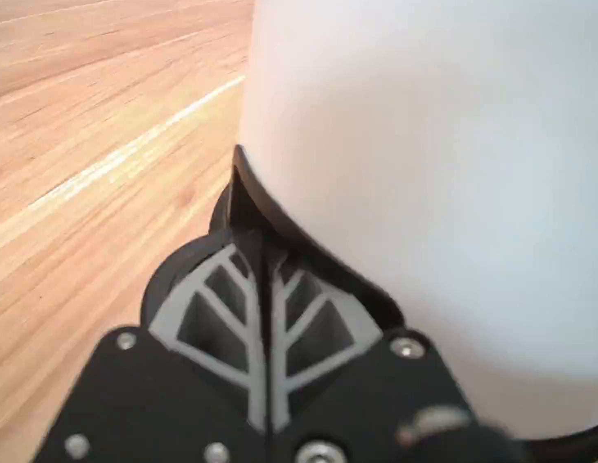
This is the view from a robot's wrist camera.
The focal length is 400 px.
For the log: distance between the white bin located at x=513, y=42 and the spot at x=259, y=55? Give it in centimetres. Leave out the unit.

6.1

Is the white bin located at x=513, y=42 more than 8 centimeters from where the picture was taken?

no

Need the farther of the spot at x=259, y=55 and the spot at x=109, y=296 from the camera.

spot at x=109, y=296

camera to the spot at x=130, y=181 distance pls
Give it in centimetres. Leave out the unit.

17.1

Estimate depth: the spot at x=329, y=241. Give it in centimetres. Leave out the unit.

9.1

